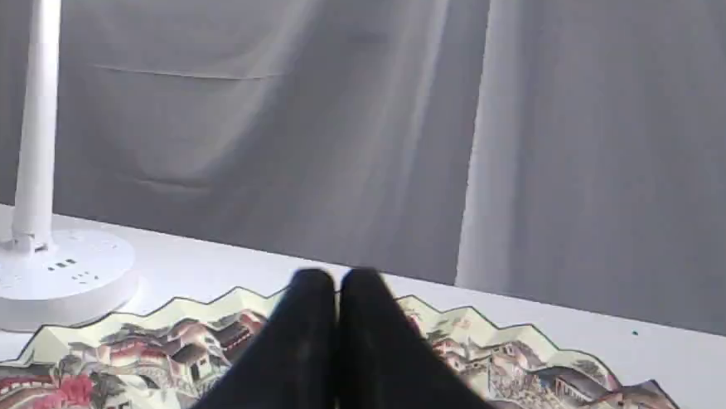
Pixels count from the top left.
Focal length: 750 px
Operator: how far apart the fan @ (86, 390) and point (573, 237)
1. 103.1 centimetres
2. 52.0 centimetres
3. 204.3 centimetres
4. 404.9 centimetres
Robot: 1
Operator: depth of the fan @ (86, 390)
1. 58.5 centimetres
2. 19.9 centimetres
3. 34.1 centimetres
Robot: 1
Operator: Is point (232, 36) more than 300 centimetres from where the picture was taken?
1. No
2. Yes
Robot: 1
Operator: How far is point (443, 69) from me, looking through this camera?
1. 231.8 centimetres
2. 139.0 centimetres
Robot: 2
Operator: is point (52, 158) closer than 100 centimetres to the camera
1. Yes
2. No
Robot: 1
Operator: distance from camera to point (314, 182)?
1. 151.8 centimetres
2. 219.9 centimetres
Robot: 1
